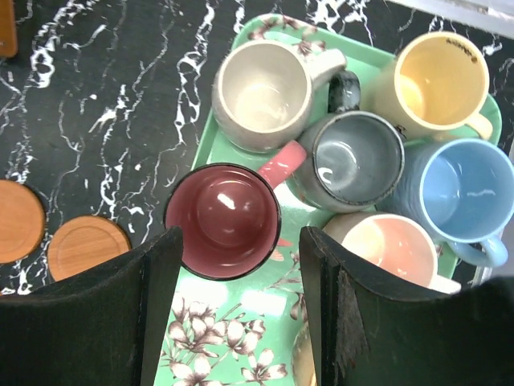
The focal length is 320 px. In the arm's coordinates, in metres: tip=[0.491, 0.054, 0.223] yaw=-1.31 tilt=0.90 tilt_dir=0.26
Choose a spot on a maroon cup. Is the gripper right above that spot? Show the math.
Maroon cup: pixel (222, 221)
Spot straight below the gripper: (243, 218)
Offset right in the picture ≈ -0.017 m
Offset up in the picture ≈ -0.003 m
Picture right, in the arm's axes = (cos(yaw), sin(yaw)) = (cos(-1.31), sin(-1.31)) = (0.258, -0.966)
Picture up, in the arm's axes = (-sin(yaw), cos(yaw)) = (0.966, 0.258)
Move = offset right × picture right + offset up × picture up = -0.017 × (0.258, -0.966) + (-0.003) × (0.966, 0.258) = (-0.007, 0.016) m
Goal = tip + move = (0.491, 0.054) + (-0.007, 0.016) = (0.484, 0.070) m
Distance to move = √((-0.007)² + 0.016²) = 0.017 m
Lined up (within 0.02 m)? 0.017 < 0.02, so yes
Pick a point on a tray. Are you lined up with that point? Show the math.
Tray: pixel (210, 129)
Spot straight below the gripper: (243, 218)
Offset right in the picture ≈ -0.036 m
Offset up in the picture ≈ 0.090 m
Picture right, in the arm's axes = (cos(yaw), sin(yaw)) = (cos(-1.31), sin(-1.31)) = (0.258, -0.966)
Picture up, in the arm's axes = (-sin(yaw), cos(yaw)) = (0.966, 0.258)
Move = offset right × picture right + offset up × picture up = -0.036 × (0.258, -0.966) + 0.090 × (0.966, 0.258) = (0.078, 0.058) m
Goal = tip + move = (0.491, 0.054) + (0.078, 0.058) = (0.569, 0.112) m
Distance to move = √(0.078² + 0.058²) = 0.097 m
Lined up (within 0.02 m)? 0.097 ≥ 0.02, so no
